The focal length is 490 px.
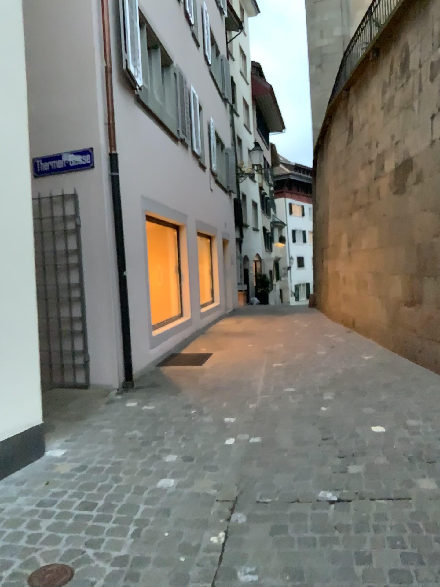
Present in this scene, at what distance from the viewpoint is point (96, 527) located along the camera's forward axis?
246 centimetres

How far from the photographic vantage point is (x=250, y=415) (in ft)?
13.6

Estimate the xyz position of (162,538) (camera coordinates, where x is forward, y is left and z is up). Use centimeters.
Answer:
(237, 27, -122)

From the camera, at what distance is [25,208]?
10.5 feet

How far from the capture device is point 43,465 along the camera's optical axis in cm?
316

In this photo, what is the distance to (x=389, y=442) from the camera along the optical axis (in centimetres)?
332

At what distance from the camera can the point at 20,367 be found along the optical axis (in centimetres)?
319

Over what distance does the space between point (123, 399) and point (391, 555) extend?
312 cm

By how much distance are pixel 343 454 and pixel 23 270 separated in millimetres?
2410

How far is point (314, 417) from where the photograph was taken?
3963 mm

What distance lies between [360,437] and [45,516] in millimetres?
2095

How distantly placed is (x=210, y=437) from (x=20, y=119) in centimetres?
259

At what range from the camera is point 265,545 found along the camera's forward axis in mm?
2273

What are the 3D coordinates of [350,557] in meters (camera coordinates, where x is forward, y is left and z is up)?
(2.14, -0.57, -1.18)

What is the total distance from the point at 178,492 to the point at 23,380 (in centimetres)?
125

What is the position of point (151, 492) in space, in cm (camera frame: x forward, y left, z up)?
(282, 39, -118)

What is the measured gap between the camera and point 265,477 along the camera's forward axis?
2971 mm
